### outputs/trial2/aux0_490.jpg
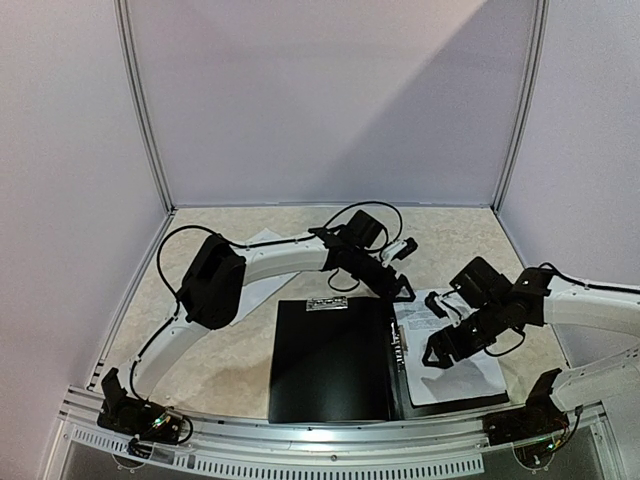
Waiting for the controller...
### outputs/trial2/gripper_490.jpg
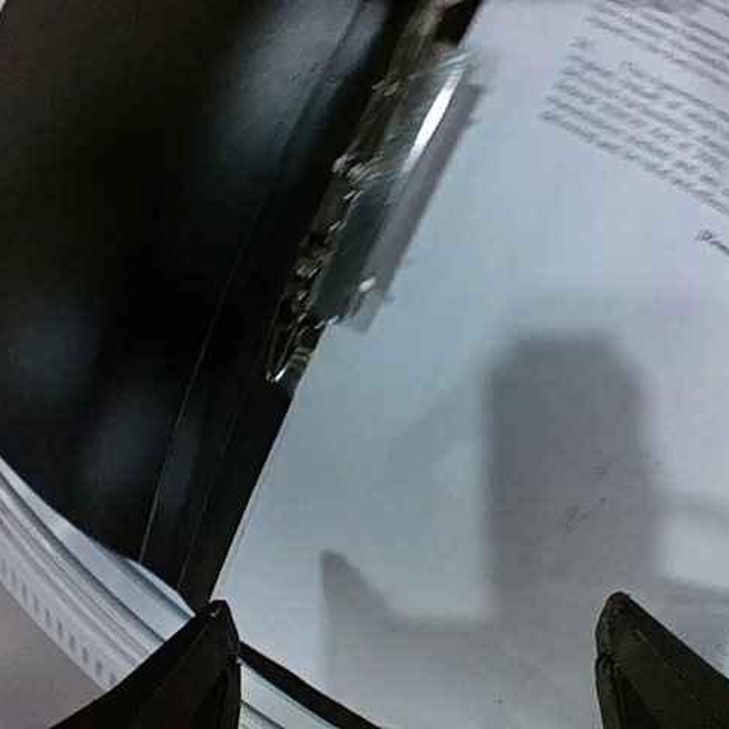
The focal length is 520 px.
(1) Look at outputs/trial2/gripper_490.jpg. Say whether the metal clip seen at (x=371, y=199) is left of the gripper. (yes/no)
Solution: Yes
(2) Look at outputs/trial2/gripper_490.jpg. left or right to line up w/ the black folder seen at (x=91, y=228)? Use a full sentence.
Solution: To bring the tool in line with the black folder seen at (x=91, y=228), nudge it left.
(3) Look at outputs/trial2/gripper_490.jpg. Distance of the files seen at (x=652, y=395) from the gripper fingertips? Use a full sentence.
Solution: The distance separating the files seen at (x=652, y=395) from the fingertips is 3.1 inches.
